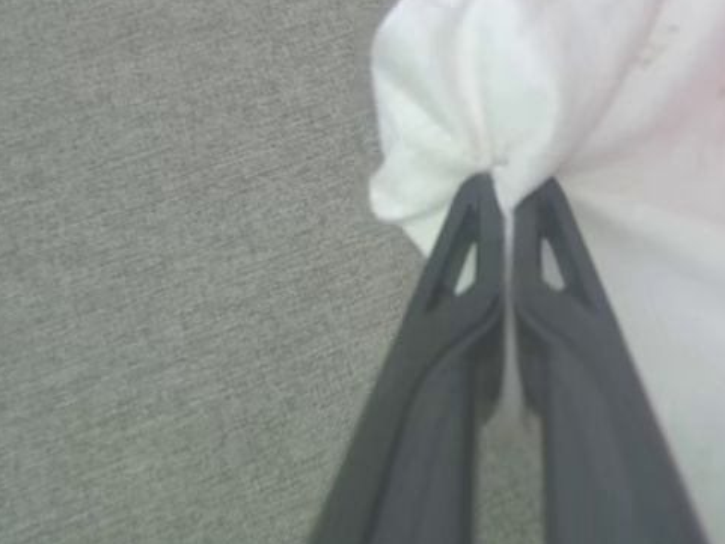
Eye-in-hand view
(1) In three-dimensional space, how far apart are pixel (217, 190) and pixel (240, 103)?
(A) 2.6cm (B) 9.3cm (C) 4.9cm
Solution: A
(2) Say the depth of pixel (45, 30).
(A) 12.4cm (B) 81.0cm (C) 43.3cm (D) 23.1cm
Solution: D
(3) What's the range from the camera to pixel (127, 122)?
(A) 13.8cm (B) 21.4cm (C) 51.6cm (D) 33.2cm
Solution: B
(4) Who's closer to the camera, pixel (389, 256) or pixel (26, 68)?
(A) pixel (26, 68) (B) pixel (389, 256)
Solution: B
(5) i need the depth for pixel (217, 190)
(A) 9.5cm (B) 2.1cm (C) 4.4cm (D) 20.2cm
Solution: D
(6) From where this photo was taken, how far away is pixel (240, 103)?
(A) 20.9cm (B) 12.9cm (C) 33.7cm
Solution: A
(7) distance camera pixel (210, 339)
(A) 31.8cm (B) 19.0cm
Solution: B
